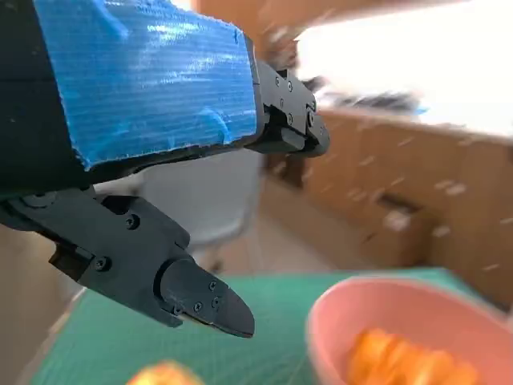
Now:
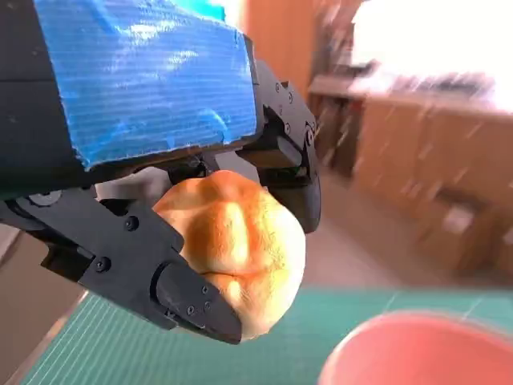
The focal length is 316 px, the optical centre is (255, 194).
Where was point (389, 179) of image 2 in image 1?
[337, 186]
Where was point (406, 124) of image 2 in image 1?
[349, 136]
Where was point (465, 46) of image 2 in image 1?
[395, 68]
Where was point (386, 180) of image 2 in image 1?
[334, 187]
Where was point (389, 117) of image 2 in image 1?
[335, 129]
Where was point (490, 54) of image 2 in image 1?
[415, 76]
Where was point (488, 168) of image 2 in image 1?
[419, 173]
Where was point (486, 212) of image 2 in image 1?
[419, 212]
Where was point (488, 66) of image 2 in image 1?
[414, 86]
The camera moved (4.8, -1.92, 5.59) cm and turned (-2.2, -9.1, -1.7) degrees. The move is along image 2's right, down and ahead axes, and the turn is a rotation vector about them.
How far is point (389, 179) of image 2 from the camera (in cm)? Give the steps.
Match in image 1: (337, 186)
Lens distortion: small
Corrected for the turn = (337, 186) rotated by (2.2, 9.1, 1.7) degrees = (394, 176)
Parallax in x = 394 − 389 = 5 px, too small to triangulate
Estimated depth ≈ 201.5 cm
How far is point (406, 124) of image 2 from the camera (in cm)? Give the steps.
Match in image 1: (349, 136)
Lens distortion: small
Corrected for the turn = (349, 136) rotated by (2.2, 9.1, 1.7) degrees = (410, 123)
Parallax in x = 410 − 406 = 4 px, too small to triangulate
Estimated depth ≈ 185.3 cm
